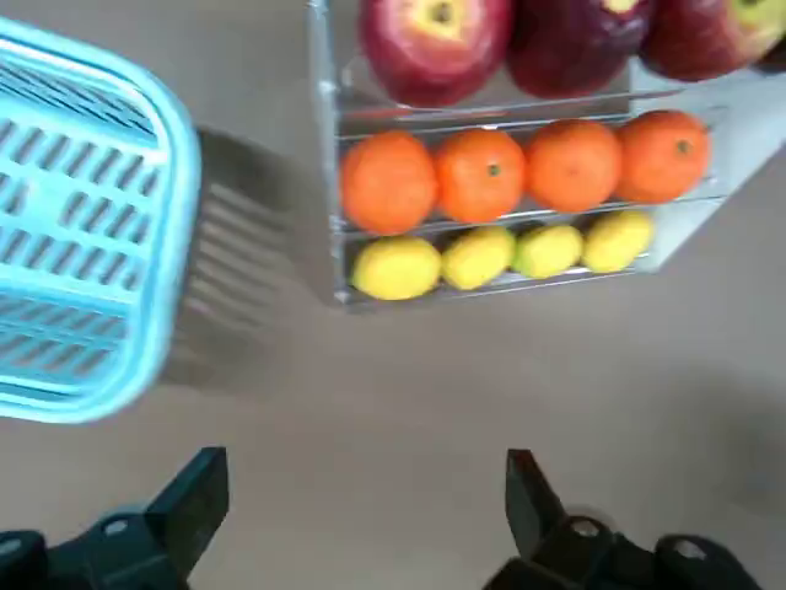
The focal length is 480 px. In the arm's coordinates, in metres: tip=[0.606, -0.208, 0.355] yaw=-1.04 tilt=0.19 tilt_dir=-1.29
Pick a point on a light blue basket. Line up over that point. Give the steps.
Light blue basket: at (100, 150)
Spot straight below the gripper: (331, 293)
Offset right in the picture ≈ -0.209 m
Offset up in the picture ≈ 0.142 m
Picture right, in the arm's axes = (cos(yaw), sin(yaw)) = (cos(-1.04), sin(-1.04)) = (0.506, -0.862)
Picture up, in the arm's axes = (-sin(yaw), cos(yaw)) = (0.862, 0.506)
Move = offset right · picture right + offset up · picture up = -0.209 · (0.506, -0.862) + 0.142 · (0.862, 0.506) = (0.017, 0.252) m
New position = tip + move = (0.606, -0.208) + (0.017, 0.252) = (0.623, 0.044) m
Length of the move = √(0.017² + 0.252²) = 0.253 m
Lined up to begin with (within 0.02 m)? 0.253 ≥ 0.02, so no
